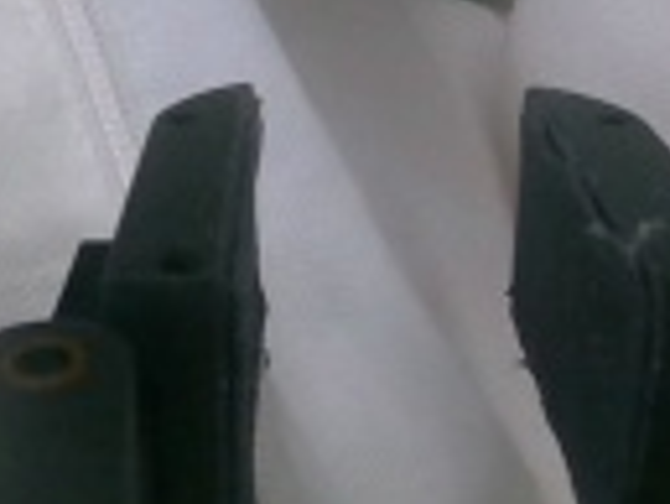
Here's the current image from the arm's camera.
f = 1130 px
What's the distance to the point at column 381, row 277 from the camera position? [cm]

About 10.7 cm from the camera.

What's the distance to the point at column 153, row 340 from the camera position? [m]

0.074 m, roughly.

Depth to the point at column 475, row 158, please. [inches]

It's 6.3 in away.

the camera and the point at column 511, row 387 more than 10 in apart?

No.

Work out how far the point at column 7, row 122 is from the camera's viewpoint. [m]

That's 0.125 m.

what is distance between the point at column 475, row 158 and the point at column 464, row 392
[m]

It's about 0.061 m.

